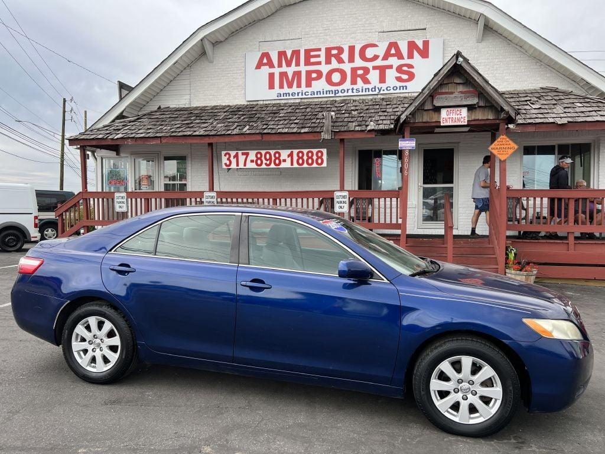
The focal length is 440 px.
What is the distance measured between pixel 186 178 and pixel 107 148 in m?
2.34

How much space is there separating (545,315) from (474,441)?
3.15ft

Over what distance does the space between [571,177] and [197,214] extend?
9804mm

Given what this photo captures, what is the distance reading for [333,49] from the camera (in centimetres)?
1123

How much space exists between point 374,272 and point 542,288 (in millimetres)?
1528

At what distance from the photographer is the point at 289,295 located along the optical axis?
324 cm

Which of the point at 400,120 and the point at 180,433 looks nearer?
the point at 180,433

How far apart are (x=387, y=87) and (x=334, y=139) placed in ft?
6.40

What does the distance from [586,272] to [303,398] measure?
291 inches

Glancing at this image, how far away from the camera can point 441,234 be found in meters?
10.6

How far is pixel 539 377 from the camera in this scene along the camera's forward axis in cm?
285

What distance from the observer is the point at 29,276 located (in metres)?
3.89

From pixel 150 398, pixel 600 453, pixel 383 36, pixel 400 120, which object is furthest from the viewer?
pixel 383 36

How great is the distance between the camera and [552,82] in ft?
33.6

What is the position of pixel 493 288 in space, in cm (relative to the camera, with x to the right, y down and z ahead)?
(140, 45, 321)

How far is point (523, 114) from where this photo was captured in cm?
895

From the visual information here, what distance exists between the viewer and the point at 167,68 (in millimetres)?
11836

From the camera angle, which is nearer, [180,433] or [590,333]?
[180,433]

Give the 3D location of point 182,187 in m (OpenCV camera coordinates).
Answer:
(-3.43, -1.13, 12.60)

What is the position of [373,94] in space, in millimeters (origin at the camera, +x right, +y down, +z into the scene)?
(1799, -3337, 11117)

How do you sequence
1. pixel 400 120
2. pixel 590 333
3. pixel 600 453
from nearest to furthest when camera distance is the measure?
pixel 600 453 < pixel 590 333 < pixel 400 120

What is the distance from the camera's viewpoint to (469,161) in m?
10.5

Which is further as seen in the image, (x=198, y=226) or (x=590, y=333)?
(x=590, y=333)
